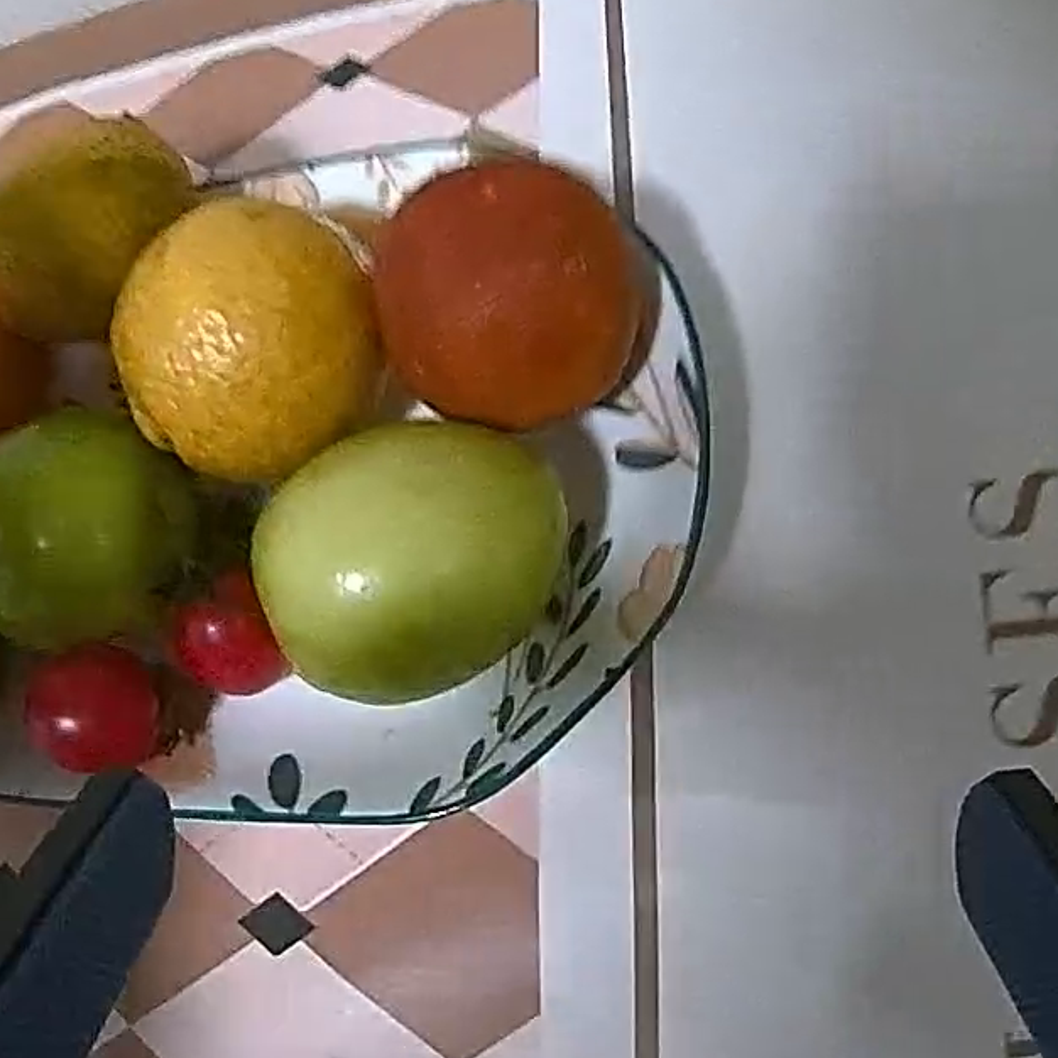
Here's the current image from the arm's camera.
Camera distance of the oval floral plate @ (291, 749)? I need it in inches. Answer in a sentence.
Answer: From where the picture was taken, the oval floral plate @ (291, 749) is about 8.4in away.
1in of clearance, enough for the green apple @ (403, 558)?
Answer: No
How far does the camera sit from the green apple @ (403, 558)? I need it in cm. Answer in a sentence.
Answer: The green apple @ (403, 558) has a depth from the camera of 18.1cm.
